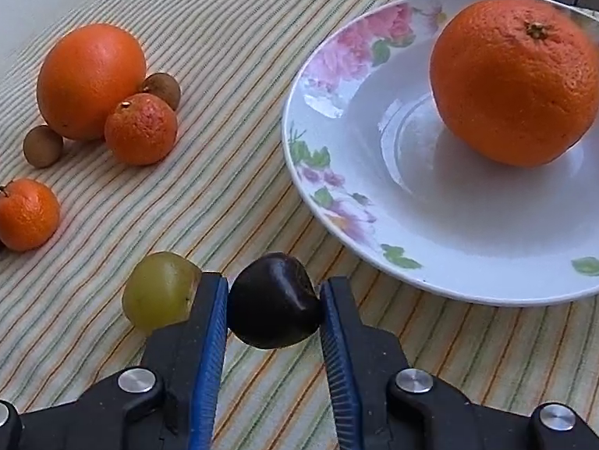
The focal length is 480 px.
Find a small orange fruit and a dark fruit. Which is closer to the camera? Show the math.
Small orange fruit: pixel (140, 130), depth: about 23.6 cm
Dark fruit: pixel (274, 307), depth: about 11.3 cm
Comparison: 11.3 < 23.6
Closer: dark fruit
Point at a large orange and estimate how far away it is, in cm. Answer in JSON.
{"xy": [513, 70], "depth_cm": 15.2}
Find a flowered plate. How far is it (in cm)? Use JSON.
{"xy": [444, 219], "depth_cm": 17.6}
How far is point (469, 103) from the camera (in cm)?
16.7
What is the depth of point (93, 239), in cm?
22.3
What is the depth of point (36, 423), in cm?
6.9
